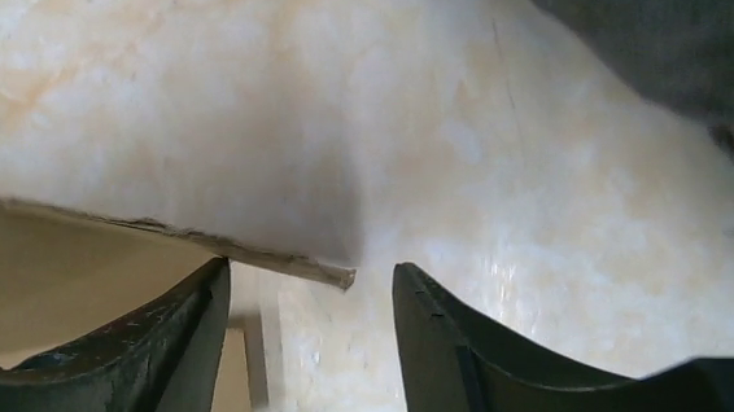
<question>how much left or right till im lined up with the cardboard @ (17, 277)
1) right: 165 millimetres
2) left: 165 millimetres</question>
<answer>2</answer>
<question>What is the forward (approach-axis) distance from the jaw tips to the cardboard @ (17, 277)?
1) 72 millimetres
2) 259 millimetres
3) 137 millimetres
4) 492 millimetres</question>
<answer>1</answer>
